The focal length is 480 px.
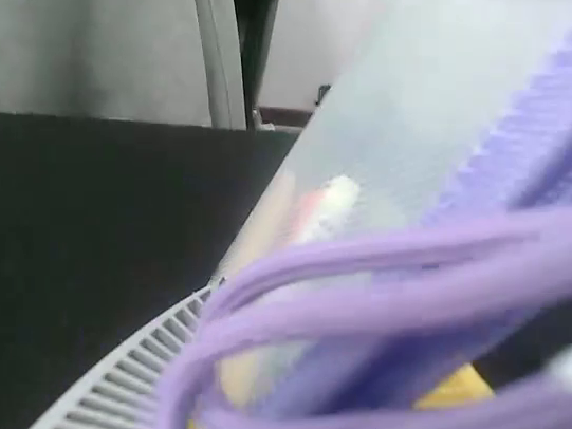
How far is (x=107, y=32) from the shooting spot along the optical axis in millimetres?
455

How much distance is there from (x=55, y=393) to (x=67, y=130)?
24.4cm

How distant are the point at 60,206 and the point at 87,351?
124 mm

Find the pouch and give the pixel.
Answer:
(455, 98)

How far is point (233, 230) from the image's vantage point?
0.352 metres

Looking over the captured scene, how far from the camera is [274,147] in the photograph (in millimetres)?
452

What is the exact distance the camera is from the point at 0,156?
36.5 cm

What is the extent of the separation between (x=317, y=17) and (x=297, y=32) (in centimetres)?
7.4

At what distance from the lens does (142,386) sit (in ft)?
0.295

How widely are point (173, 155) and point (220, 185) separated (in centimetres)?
5.4

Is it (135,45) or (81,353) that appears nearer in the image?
(81,353)

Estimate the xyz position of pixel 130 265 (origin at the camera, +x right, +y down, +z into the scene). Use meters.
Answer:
(-0.101, 0.033, 0.309)

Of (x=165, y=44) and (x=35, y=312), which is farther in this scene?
(x=165, y=44)

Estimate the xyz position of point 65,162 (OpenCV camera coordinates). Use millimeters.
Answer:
(-174, -41, 376)

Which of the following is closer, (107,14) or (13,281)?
(13,281)

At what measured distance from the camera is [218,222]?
357 millimetres

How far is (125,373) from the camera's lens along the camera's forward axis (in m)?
0.091

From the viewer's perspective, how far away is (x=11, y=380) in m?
0.238
